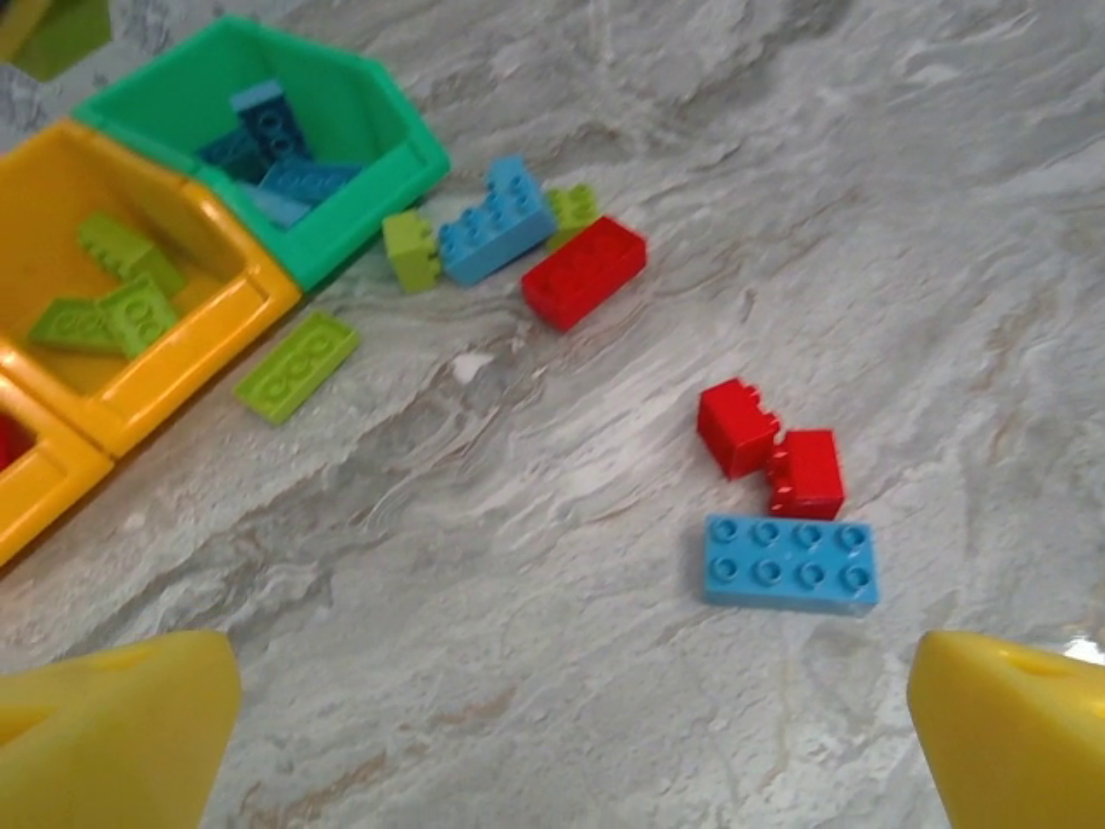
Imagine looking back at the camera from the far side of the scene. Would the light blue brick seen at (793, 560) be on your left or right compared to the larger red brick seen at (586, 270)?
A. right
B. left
B.
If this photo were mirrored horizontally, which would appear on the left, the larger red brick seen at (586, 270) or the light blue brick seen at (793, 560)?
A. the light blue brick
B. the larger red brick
A.
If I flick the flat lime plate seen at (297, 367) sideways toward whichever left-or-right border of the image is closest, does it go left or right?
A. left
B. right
A.
